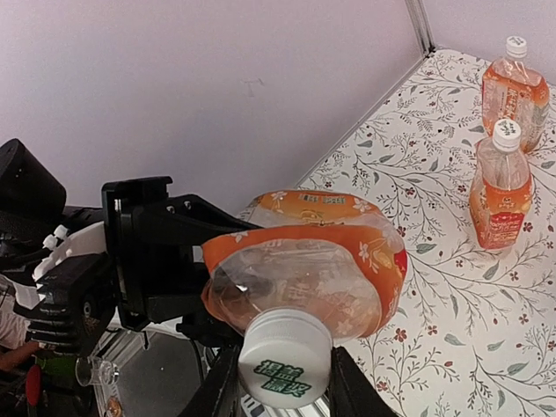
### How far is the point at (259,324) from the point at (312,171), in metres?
The vector from the point at (259,324) to the point at (312,171) has a length of 0.587 m.

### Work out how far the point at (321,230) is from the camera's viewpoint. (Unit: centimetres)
In camera coordinates, the point at (321,230) has a depth of 13.1 cm.

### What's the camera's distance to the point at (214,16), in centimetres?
The point at (214,16) has a depth from the camera of 40.8 cm.

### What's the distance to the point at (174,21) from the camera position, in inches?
The camera sees the point at (174,21) at a depth of 15.1 in.

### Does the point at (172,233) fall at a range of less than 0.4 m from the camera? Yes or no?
yes

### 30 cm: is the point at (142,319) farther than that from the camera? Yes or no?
no

